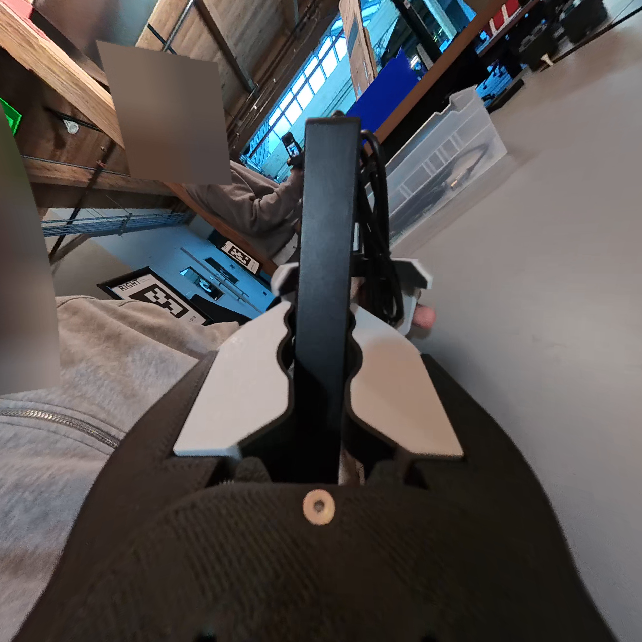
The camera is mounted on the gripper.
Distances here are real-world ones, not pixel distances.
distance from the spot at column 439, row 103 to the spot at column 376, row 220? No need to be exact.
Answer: The Euclidean distance from the spot at column 439, row 103 to the spot at column 376, row 220 measures 0.84 m.
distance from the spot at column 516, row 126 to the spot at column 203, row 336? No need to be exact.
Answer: The Euclidean distance from the spot at column 516, row 126 to the spot at column 203, row 336 measures 0.61 m.
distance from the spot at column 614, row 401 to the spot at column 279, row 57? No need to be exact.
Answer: The Euclidean distance from the spot at column 614, row 401 to the spot at column 279, row 57 measures 6.97 m.
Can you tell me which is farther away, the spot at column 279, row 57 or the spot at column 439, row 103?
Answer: Between the spot at column 279, row 57 and the spot at column 439, row 103, the object deeper in the scene is the spot at column 279, row 57.
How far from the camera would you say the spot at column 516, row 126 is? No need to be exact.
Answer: The estimated depth of the spot at column 516, row 126 from the camera is 0.44 m.
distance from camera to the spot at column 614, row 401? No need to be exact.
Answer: The range from the camera to the spot at column 614, row 401 is 0.12 m.
